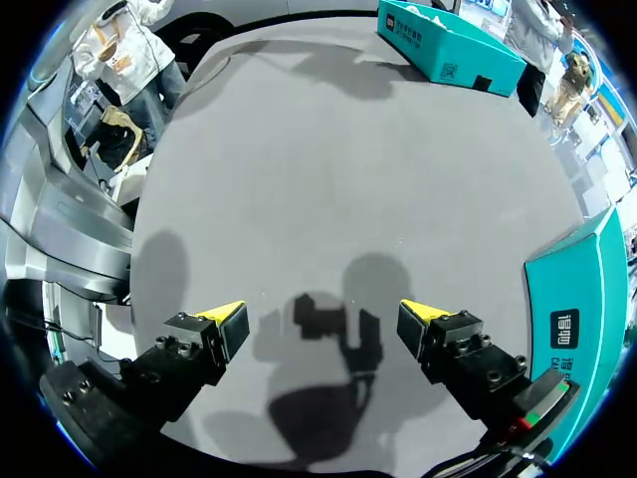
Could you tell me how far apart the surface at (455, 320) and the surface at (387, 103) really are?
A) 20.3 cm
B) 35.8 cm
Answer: B
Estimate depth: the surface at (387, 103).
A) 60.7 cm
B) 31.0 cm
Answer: B
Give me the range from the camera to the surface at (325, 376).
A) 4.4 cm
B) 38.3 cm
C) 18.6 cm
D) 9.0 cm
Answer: C
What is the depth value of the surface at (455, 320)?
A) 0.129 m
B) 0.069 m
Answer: B
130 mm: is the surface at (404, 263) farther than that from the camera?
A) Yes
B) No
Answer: A
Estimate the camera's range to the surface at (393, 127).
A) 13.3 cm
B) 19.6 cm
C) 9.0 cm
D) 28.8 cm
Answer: D
